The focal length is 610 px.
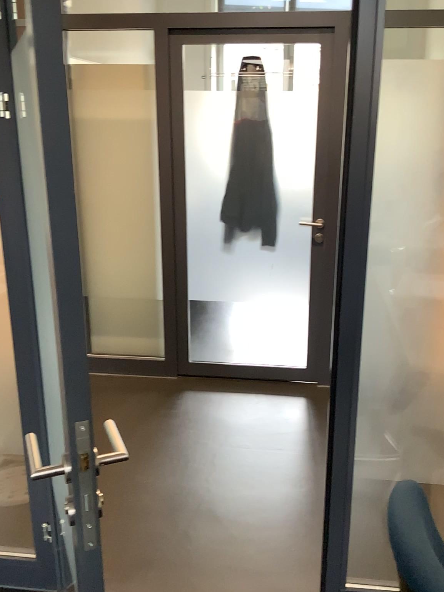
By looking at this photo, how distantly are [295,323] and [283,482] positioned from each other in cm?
120

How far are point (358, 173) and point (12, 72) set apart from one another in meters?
0.95

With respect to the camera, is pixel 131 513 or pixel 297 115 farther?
pixel 297 115

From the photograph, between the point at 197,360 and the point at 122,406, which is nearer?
the point at 122,406

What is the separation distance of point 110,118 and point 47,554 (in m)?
2.46

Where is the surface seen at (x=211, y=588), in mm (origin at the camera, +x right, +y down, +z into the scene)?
(-36, 1030, 2159)

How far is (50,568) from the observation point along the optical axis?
2.15 meters

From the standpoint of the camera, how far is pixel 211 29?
3.33 m

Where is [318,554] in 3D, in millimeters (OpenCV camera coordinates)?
(359, 962, 2273)

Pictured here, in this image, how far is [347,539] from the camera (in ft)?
7.42

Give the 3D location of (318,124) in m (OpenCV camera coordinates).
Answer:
(0.54, -0.96, 3.41)

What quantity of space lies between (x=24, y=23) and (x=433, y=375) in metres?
1.47

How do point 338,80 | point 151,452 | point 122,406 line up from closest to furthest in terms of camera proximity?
point 151,452 → point 338,80 → point 122,406

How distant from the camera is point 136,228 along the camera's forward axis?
3.83 m

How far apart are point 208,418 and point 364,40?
92.3 inches

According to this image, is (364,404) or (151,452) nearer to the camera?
(364,404)

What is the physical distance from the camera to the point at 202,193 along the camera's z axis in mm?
3645

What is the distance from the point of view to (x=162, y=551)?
2.33 m

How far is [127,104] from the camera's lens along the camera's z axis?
3.61 meters

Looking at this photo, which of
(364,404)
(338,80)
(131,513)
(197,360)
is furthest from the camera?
(197,360)

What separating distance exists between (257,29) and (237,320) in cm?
167

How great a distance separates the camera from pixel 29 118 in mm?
1662

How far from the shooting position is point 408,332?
178cm
